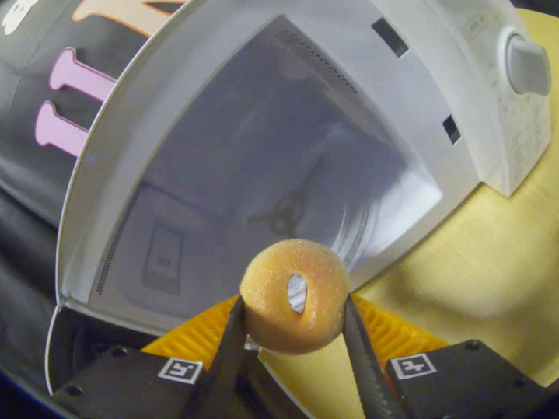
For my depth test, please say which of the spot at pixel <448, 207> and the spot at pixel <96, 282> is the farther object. the spot at pixel <448, 207>
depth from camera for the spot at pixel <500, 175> roughly 13.5 centimeters
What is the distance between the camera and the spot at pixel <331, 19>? roughly 7.7 centimeters
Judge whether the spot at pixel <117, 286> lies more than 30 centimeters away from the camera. no
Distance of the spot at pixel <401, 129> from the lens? roughly 12.7 centimeters
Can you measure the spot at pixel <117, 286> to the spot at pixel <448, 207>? roughly 29.5 centimeters
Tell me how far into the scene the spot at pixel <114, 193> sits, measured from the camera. roughly 11.3 centimeters
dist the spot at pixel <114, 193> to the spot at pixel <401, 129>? roughly 16.8 centimeters
